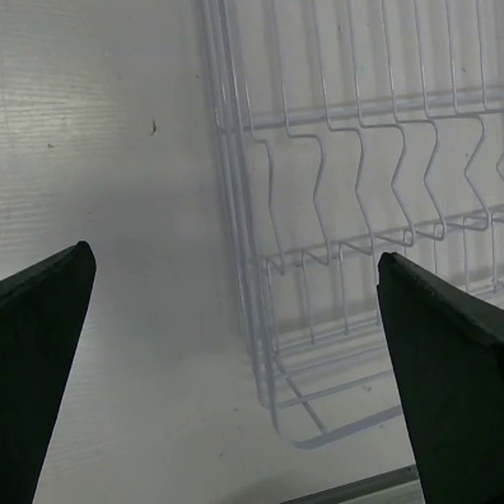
What forward advance puts the fingertips level with the dish rack at 418,52? Use centimetres.
Answer:
28.4 cm
For alignment with the dish rack at 418,52, what lateral step should the arm take? Use centimetres.
Answer:
Right by 14.1 cm
